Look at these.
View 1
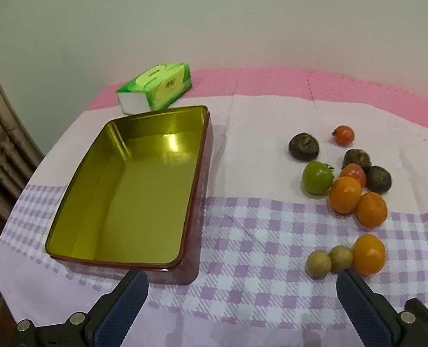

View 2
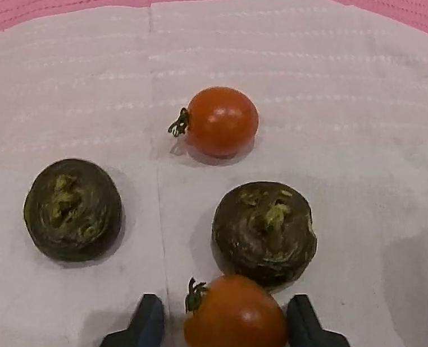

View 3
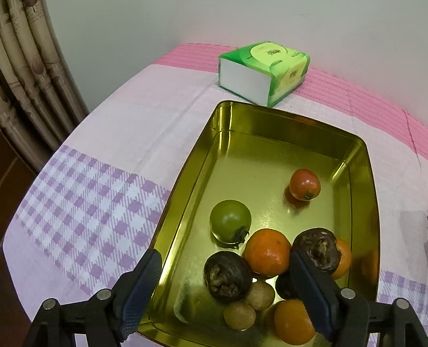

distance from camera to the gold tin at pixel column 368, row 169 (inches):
6.8
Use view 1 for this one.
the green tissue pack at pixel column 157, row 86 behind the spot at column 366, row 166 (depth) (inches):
6.1
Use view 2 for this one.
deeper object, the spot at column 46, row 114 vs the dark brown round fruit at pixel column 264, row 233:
spot at column 46, row 114
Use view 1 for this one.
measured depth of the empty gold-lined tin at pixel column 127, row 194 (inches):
11.5
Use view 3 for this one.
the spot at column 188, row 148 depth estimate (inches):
9.8
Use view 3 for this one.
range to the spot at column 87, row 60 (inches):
25.5
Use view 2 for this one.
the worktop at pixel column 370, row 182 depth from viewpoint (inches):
6.1
